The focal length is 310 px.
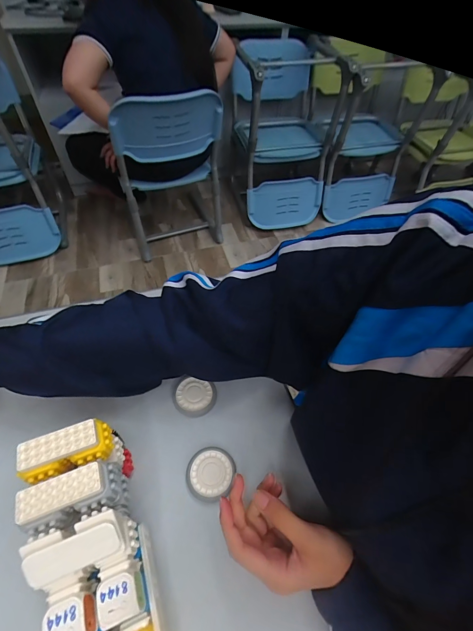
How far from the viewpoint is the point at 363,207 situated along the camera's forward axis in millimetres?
1590

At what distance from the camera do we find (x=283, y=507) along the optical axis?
28.2cm

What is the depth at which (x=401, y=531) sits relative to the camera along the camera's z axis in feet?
0.72

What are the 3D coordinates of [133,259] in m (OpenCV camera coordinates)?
(-0.497, -0.271, 1.485)

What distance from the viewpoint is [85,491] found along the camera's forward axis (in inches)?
9.81

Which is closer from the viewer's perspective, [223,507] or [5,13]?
[223,507]

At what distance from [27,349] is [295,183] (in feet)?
4.76

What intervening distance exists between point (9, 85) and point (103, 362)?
1.55 m

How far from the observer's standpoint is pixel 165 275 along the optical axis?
59.14 inches

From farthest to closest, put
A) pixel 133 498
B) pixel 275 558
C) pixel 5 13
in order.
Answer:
pixel 5 13, pixel 133 498, pixel 275 558

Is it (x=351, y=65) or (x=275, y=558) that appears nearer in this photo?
(x=275, y=558)

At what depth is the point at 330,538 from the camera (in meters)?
0.27

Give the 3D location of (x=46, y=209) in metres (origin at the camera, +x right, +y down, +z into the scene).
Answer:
(-0.828, -0.462, 1.337)

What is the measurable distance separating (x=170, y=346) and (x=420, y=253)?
22.5 centimetres

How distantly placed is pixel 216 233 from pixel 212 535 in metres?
1.38

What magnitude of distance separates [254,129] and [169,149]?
0.58m

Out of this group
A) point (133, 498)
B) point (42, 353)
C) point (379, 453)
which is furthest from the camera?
point (133, 498)

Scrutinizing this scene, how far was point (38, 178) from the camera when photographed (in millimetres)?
1742

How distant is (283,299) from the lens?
0.28 metres

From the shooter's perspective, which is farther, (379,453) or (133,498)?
(133,498)

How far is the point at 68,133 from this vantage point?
4.235 feet

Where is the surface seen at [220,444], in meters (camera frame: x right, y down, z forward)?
(-0.021, 0.170, 0.404)

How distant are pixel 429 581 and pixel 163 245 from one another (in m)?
1.50
